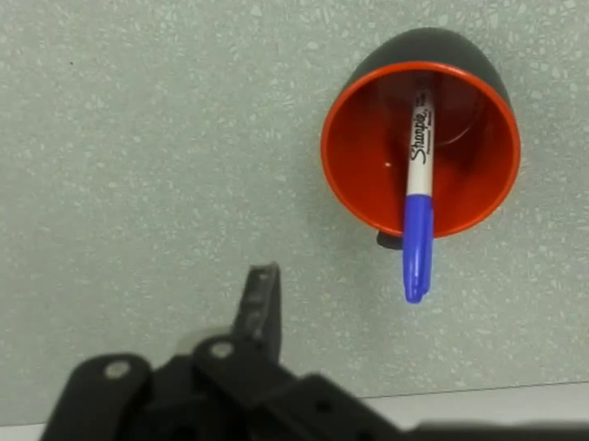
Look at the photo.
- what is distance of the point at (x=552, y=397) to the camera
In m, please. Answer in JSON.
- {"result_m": 0.442}
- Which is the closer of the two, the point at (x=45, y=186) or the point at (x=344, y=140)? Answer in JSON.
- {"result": "point at (x=344, y=140)"}
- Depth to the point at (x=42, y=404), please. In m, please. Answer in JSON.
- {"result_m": 0.613}
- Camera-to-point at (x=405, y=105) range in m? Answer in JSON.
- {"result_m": 0.331}
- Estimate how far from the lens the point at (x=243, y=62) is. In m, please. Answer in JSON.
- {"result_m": 0.355}
